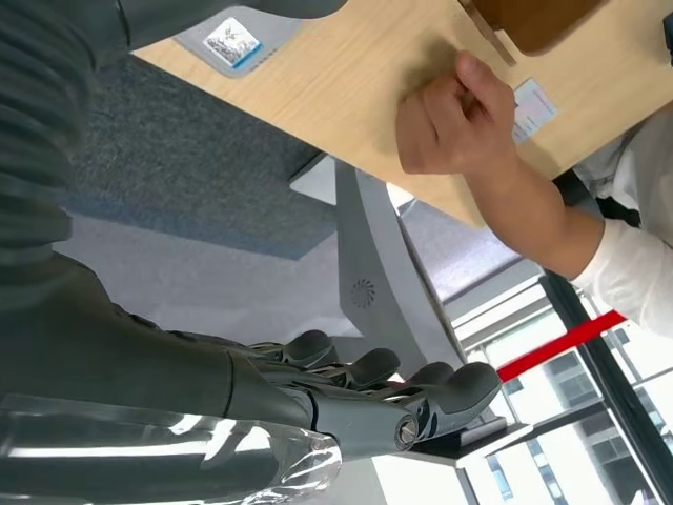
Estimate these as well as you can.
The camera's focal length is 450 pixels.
The z-distance from the camera to the point at (482, 160) is 37 cm.
The z-distance from the camera to the point at (252, 205) is 173 cm.
The z-distance from the camera to the point at (149, 195) is 149 cm.
The z-distance from the camera to the point at (378, 286) is 137 cm.
The z-distance from the camera to the point at (340, 119) is 38 cm.
The z-distance from the camera to the point at (290, 144) is 153 cm.
